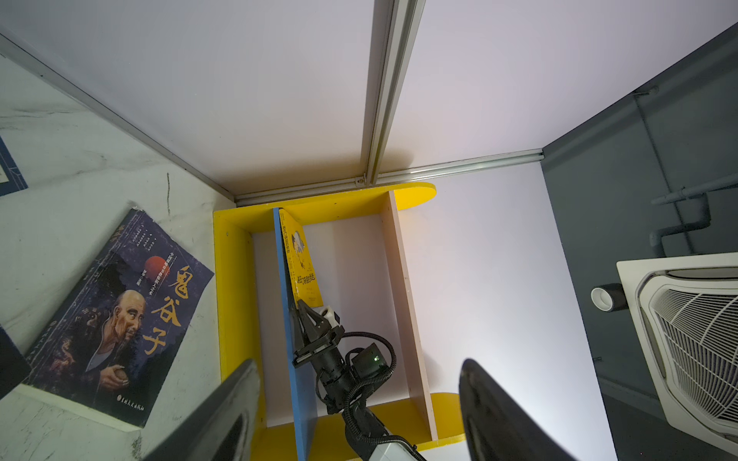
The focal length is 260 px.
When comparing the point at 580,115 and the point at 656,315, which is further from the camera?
the point at 656,315

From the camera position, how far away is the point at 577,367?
74.9 cm

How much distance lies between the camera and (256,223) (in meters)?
0.68

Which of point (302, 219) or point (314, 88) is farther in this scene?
point (302, 219)

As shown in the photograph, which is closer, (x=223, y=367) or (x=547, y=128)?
(x=223, y=367)

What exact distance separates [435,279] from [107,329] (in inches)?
27.50

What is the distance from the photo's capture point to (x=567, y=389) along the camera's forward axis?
739mm

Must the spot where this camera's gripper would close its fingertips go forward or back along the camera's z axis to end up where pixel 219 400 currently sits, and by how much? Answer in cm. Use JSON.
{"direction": "back", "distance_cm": 2.2}

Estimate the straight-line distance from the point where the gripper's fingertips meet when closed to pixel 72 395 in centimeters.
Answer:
31.8

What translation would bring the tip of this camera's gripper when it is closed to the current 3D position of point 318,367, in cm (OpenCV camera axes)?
(-8.4, 20.2, 40.5)

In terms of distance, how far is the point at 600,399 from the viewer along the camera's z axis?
29.05 inches

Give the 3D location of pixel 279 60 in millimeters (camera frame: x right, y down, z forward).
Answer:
(-107, -202, 336)

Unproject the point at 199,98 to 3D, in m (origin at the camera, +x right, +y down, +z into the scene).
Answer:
(-0.236, -0.175, 0.377)

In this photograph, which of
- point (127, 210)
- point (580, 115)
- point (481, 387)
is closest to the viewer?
point (481, 387)

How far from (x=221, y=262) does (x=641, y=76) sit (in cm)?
93.4

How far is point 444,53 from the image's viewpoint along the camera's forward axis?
1.194 feet

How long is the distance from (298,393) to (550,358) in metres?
0.71

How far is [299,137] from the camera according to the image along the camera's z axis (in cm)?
52.2

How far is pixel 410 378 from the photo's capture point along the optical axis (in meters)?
0.66

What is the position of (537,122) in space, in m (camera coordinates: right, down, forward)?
(0.431, -0.241, 0.636)

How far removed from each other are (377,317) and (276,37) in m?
0.65

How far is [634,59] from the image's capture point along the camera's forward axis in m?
0.46

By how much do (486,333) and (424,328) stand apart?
184 mm

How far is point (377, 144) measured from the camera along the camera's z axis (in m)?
0.55

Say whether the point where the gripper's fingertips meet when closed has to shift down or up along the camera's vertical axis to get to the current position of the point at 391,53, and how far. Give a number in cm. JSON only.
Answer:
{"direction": "up", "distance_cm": 25.5}

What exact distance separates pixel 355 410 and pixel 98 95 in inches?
23.49

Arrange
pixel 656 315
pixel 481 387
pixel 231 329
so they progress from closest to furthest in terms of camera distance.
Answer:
pixel 481 387 < pixel 231 329 < pixel 656 315
